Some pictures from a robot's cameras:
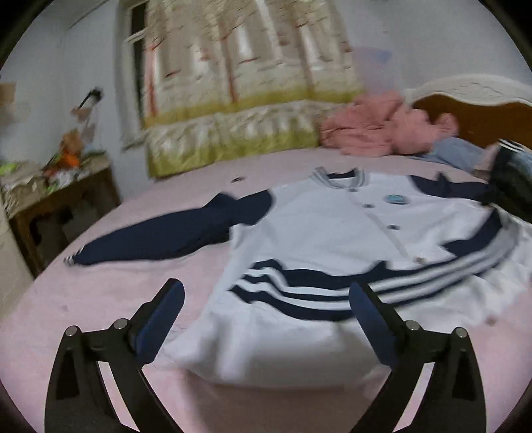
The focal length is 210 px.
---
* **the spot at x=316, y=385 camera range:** 0.121 m
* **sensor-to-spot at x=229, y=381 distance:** 0.133 m
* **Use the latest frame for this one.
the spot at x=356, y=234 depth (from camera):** 0.322 m
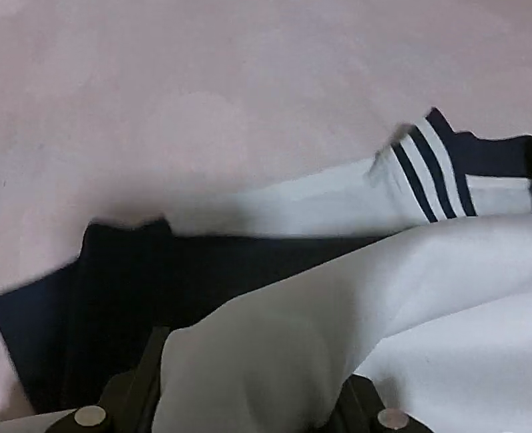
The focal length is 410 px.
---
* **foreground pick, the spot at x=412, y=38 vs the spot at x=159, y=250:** the spot at x=159, y=250
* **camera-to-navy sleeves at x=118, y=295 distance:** 0.161 m
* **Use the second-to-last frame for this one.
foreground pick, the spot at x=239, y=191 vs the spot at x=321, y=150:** the spot at x=239, y=191
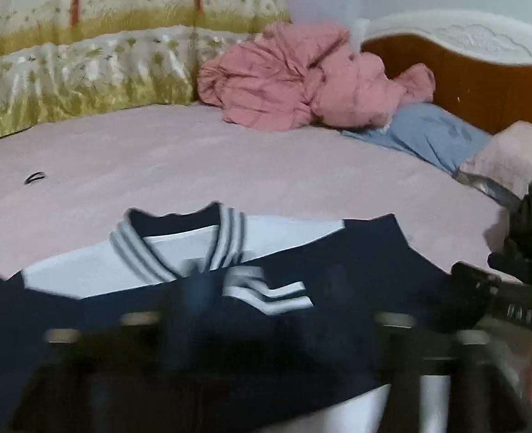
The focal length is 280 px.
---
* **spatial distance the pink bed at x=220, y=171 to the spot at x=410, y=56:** 1.032 m
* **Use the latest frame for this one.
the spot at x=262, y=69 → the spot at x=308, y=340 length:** 0.904 m
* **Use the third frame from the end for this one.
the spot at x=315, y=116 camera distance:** 1.186 m
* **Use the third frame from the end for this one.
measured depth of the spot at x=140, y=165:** 1.281 m
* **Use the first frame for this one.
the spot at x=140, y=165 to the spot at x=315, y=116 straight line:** 1.288 m
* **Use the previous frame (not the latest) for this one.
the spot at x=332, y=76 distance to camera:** 0.287 m
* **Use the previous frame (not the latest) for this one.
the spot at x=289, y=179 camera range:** 0.229 m
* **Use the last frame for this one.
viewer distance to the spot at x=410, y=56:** 0.959 m
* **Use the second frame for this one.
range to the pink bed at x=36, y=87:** 0.234 m
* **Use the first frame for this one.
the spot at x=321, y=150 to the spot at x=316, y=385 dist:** 1.205 m
